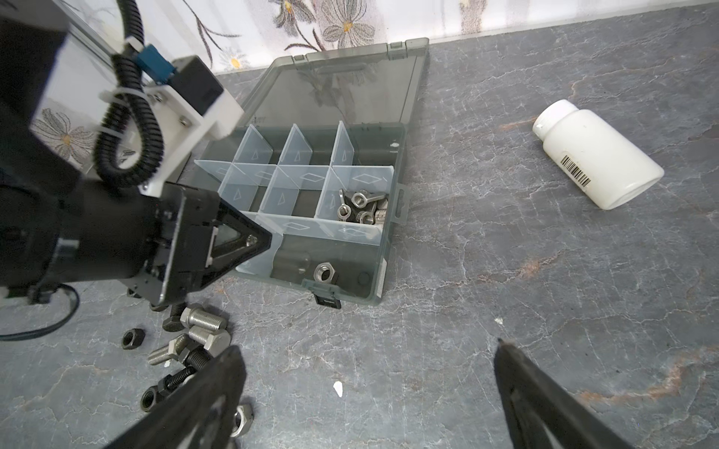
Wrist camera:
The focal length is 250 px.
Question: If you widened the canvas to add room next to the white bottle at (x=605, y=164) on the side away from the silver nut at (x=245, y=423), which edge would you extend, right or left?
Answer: right

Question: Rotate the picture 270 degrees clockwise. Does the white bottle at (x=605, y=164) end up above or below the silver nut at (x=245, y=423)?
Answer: above

